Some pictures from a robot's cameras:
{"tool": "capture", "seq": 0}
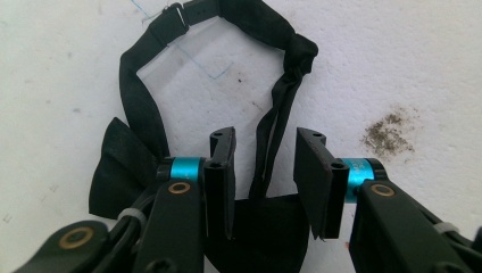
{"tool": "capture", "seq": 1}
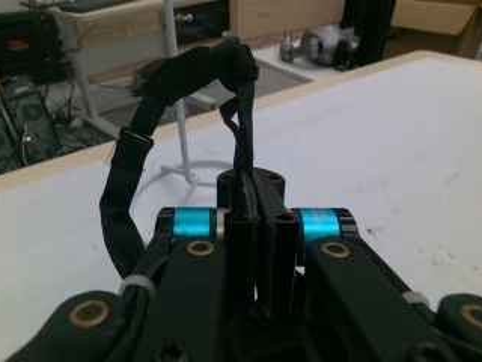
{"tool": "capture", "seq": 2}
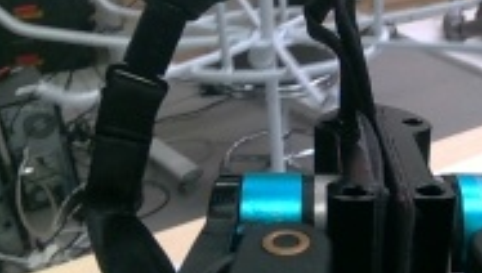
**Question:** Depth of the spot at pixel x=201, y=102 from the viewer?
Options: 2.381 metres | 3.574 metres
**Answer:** 2.381 metres

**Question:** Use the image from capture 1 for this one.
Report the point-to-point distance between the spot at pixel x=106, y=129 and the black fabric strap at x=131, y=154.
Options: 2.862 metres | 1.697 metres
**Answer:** 1.697 metres

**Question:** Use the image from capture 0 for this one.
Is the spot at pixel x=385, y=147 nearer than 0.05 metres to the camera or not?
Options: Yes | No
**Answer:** No

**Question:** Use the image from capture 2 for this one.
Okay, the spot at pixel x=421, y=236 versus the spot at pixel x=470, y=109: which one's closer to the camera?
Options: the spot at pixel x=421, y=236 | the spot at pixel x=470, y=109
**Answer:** the spot at pixel x=421, y=236

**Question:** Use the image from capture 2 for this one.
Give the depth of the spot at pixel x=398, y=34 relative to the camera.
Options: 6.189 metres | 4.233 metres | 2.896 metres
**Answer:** 2.896 metres

